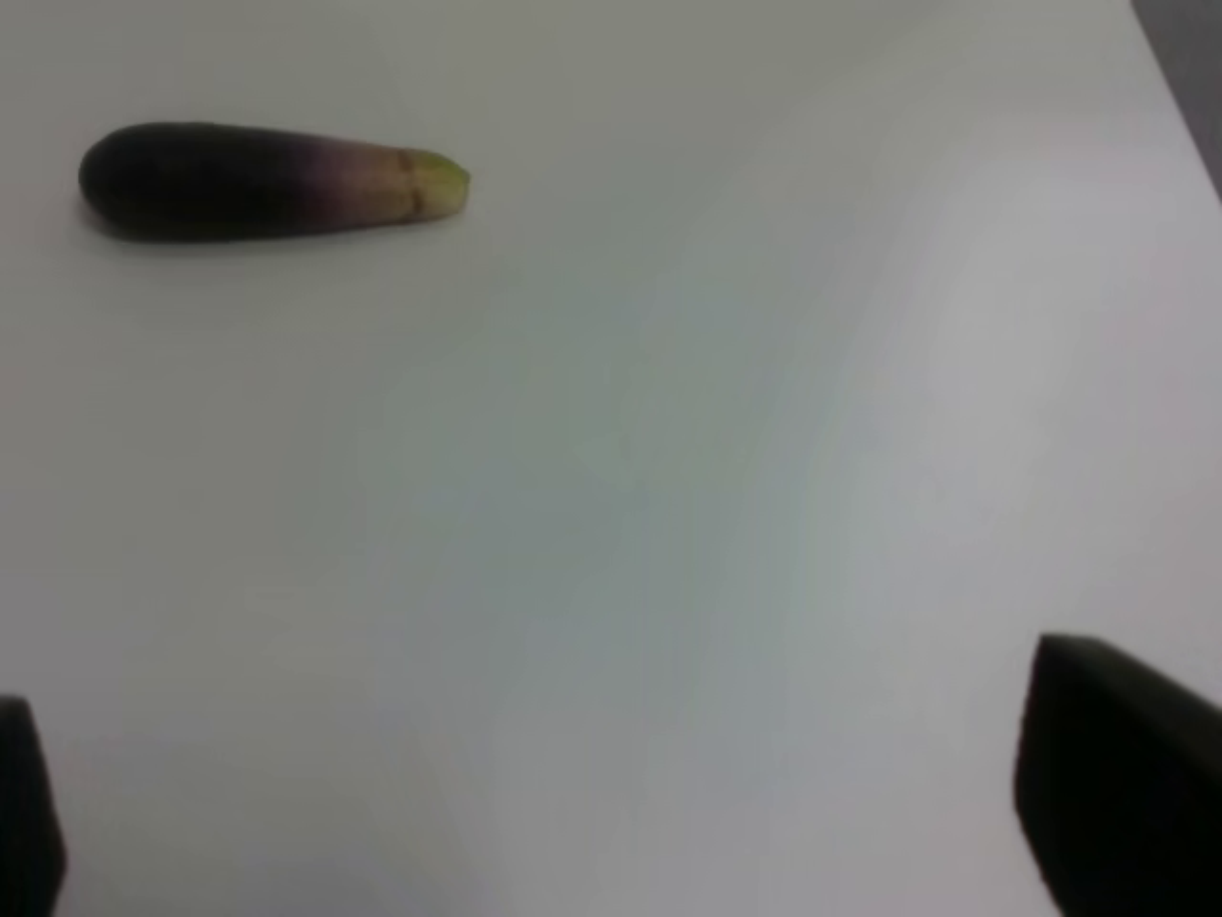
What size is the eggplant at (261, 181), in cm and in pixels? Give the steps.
Actual span ≈ 15.5 cm
Edges: (79, 181), (468, 181)
Span in pixels = 468 - 79 = 389 px
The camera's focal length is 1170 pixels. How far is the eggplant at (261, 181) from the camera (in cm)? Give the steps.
Depth = focal length * actual span / span in pixels = 1170 * 15.5 / 389 = 46.6 cm
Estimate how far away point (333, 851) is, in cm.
36.0
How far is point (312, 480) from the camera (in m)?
0.434
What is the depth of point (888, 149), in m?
0.549
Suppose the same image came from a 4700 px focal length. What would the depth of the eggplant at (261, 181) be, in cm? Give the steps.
Depth = focal length * actual span / span in pixels = 4700 * 15.5 / 389 = 187.3 cm
